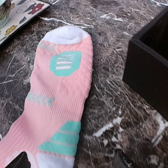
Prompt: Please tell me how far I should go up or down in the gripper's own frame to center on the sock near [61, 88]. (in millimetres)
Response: Up 19 millimetres

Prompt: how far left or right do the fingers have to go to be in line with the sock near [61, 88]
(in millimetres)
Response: Left 13 millimetres

